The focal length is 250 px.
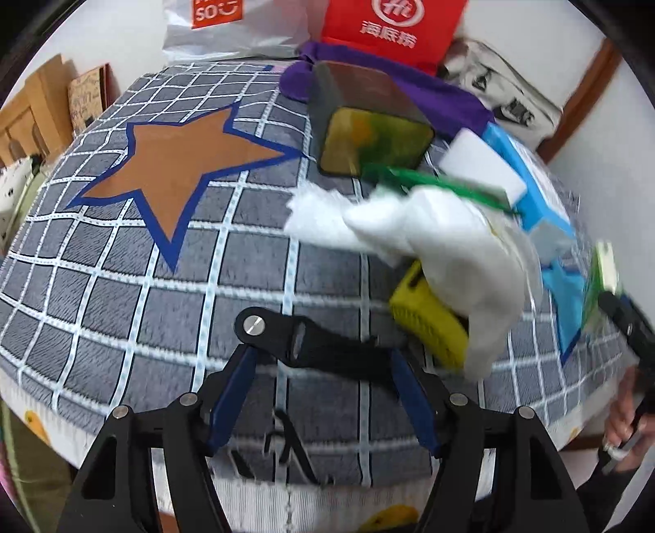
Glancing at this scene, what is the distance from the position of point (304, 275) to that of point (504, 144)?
0.887ft

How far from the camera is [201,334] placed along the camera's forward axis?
116 mm

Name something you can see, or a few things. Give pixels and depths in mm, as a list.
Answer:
- white cloth bag (446, 254): 95 mm
- silver rivet (254, 325): 119 mm
- dark tin box (369, 123): 139 mm

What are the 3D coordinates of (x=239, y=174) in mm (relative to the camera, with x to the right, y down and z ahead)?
(-61, -80, 162)

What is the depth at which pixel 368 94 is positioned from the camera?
0.140 m

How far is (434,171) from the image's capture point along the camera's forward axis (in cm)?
21.6

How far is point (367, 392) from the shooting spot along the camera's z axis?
4.75 inches

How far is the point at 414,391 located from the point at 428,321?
0.042m

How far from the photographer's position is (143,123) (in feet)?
0.557

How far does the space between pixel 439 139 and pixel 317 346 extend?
292mm

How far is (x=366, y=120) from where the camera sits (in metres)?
0.136

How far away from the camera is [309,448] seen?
3.99 inches

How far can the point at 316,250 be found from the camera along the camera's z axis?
14.8 cm

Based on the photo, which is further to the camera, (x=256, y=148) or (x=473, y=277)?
(x=256, y=148)

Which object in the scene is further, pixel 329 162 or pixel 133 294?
pixel 329 162

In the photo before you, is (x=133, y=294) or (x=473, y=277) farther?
(x=133, y=294)

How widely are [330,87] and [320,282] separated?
0.141 meters

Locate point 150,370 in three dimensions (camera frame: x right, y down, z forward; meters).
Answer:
(-0.087, 0.043, 0.100)
